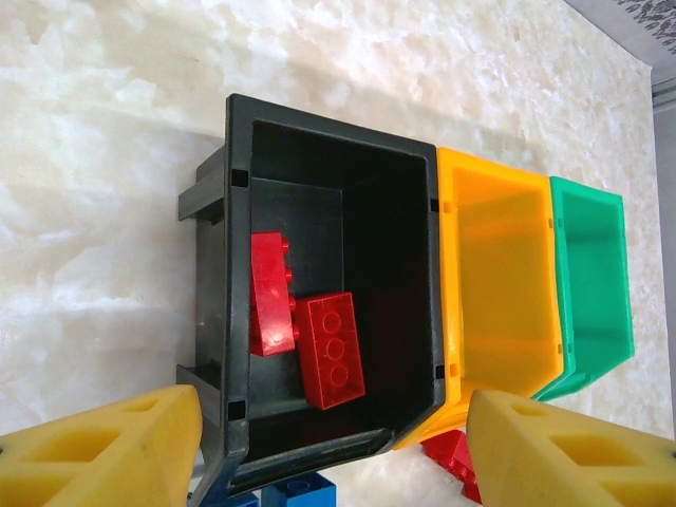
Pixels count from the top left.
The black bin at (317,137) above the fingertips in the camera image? yes
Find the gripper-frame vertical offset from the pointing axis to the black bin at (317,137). 0.037 m up
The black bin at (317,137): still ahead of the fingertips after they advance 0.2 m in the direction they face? no
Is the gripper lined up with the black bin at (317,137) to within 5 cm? yes
